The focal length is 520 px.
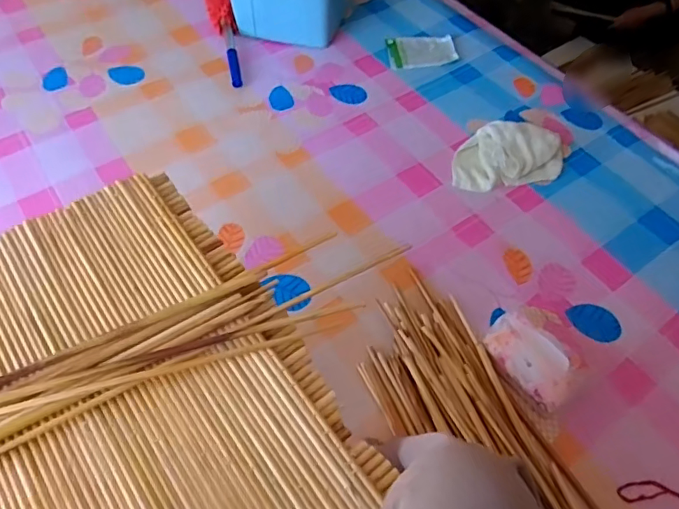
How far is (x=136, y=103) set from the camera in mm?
1114

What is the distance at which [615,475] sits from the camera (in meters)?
0.720

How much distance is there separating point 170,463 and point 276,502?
0.106 meters

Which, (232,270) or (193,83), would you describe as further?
(193,83)

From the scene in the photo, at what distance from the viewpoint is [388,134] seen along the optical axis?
1.094 metres

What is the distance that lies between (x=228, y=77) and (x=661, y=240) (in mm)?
936

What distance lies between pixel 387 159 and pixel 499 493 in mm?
787

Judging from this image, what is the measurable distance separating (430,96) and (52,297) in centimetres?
87.0

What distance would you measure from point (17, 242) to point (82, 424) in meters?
0.239

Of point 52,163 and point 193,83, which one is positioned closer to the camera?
point 52,163

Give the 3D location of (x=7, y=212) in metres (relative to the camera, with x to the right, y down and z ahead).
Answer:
(-0.607, -0.076, 0.958)

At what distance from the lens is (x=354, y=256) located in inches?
36.29

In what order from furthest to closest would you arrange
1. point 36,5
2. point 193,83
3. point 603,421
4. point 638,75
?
point 638,75 → point 36,5 → point 193,83 → point 603,421

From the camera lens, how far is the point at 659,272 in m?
0.922

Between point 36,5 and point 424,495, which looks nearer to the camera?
point 424,495

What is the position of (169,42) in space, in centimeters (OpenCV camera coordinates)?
(-39.6, -49.3, 121.0)

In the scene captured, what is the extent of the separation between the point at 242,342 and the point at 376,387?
30.8cm

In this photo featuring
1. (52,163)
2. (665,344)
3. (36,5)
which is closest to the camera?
(665,344)

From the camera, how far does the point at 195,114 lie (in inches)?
43.35

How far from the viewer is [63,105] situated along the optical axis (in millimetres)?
1095

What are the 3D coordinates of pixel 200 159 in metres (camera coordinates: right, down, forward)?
(-0.279, -0.190, 1.043)

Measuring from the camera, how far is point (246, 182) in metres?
1.022

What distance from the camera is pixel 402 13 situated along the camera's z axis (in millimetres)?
1291
